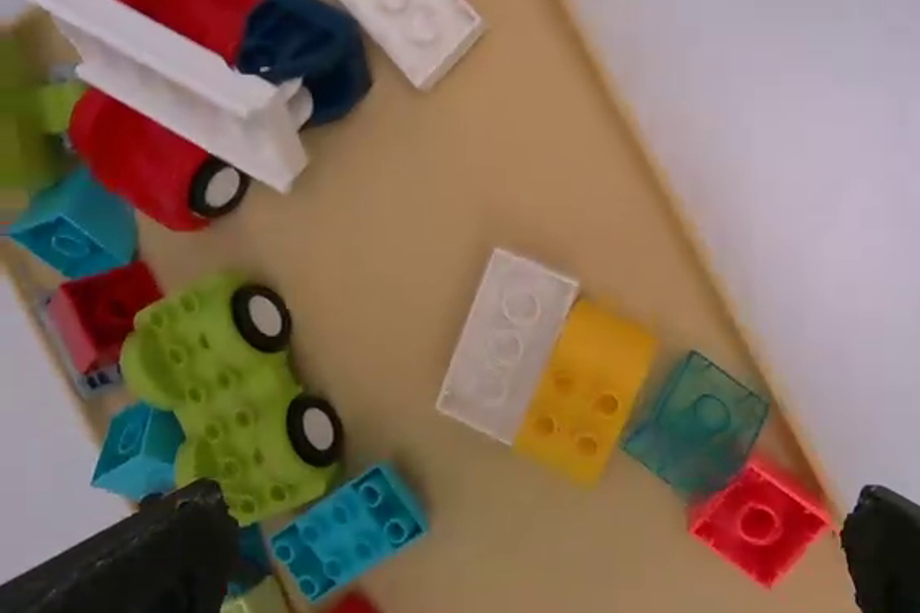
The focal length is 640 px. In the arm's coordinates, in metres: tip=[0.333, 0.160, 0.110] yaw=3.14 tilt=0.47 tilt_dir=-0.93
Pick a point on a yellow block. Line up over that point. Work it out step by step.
Yellow block: at (589, 389)
Where the gripper would land: (643, 364)
Offset right in the image ≈ -0.017 m
Offset up in the image ≈ -0.009 m
Image right, in the arm's axes = (cos(yaw), sin(yaw)) = (cos(3.14), sin(3.14)) = (-1.000, 0.002)
Image up, in the arm's axes = (-sin(yaw), cos(yaw)) = (-0.002, -1.000)
Move = offset right × image right + offset up × image up = -0.017 × (-1.000, 0.002) + (-0.009) × (-0.002, -1.000) = (0.017, 0.009) m
New position = tip + move = (0.333, 0.160) + (0.017, 0.009) = (0.350, 0.169) m
Length of the move = √(0.017² + 0.009²) = 0.019 m
Lined up already (within 0.02 m)? 0.019 < 0.02, so yes
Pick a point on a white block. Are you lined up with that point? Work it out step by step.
White block: at (507, 343)
Where the gripper would land: (643, 364)
Offset right in the image ≈ -0.048 m
Offset up in the image ≈ 0.004 m
Image right, in the arm's axes = (cos(yaw), sin(yaw)) = (cos(3.14), sin(3.14)) = (-1.000, 0.002)
Image up, in the arm's axes = (-sin(yaw), cos(yaw)) = (-0.002, -1.000)
Move = offset right × image right + offset up × image up = -0.048 × (-1.000, 0.002) + 0.004 × (-0.002, -1.000) = (0.048, -0.004) m
New position = tip + move = (0.333, 0.160) + (0.048, -0.004) = (0.381, 0.156) m
Length of the move = √(0.048² + (-0.004)²) = 0.048 m
Lined up (within 0.02 m)? 0.048 ≥ 0.02, so no
